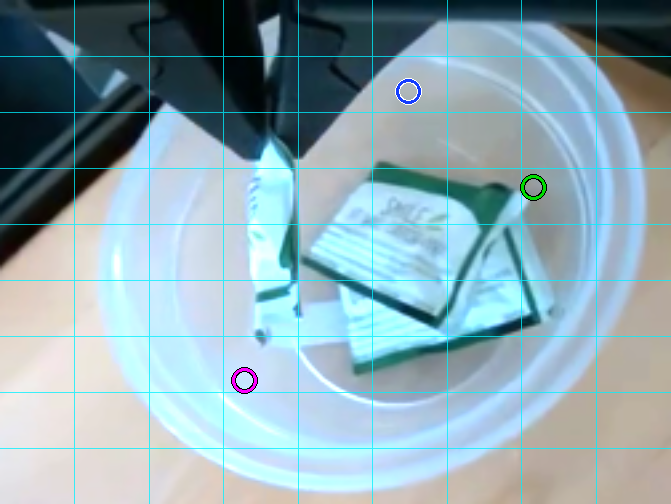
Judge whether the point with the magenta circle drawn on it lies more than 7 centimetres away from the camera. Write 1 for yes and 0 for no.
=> 1
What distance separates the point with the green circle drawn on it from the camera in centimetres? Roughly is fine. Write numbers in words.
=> Fifteen centimetres
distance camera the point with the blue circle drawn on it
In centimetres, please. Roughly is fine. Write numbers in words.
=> Seventeen centimetres
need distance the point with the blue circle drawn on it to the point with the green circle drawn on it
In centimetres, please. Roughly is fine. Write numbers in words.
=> Five centimetres
